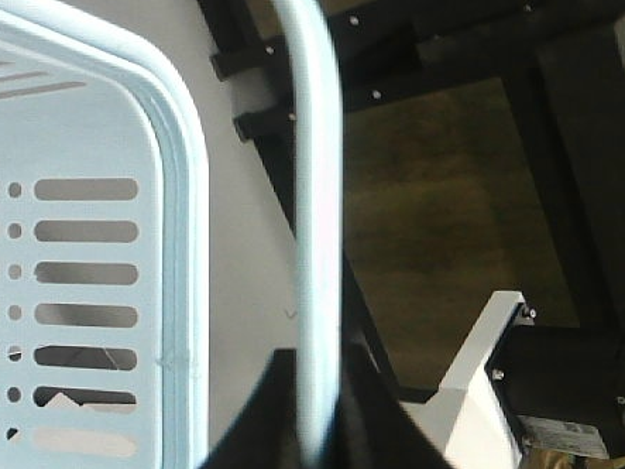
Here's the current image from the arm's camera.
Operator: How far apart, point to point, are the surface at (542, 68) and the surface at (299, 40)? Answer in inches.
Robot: About 35.8 in apart.
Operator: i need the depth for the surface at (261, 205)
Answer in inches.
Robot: The depth is 53.6 in.
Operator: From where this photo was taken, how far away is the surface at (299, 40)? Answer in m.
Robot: Roughly 0.099 m.
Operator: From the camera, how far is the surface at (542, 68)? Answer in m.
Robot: Close to 0.931 m.
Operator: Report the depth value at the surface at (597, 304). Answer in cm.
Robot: It's about 106.6 cm away.
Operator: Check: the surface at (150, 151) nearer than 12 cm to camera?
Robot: No.
